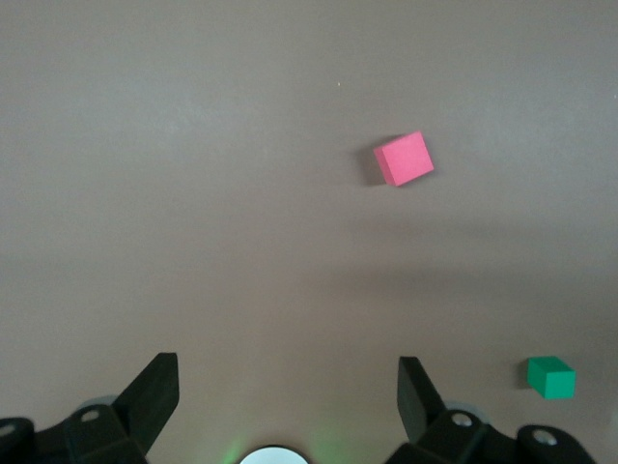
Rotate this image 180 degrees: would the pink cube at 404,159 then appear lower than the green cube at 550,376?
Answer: yes
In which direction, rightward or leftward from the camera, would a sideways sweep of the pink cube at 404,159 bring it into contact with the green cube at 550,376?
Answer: rightward
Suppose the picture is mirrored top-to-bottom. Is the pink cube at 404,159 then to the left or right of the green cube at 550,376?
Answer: left
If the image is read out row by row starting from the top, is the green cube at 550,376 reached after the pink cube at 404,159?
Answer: yes
